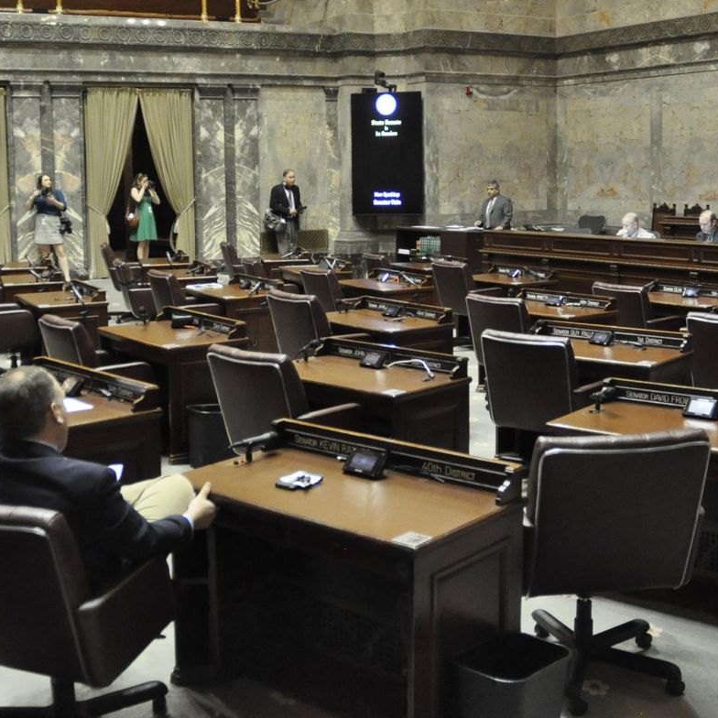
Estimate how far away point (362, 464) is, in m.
3.295
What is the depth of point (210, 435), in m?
5.816
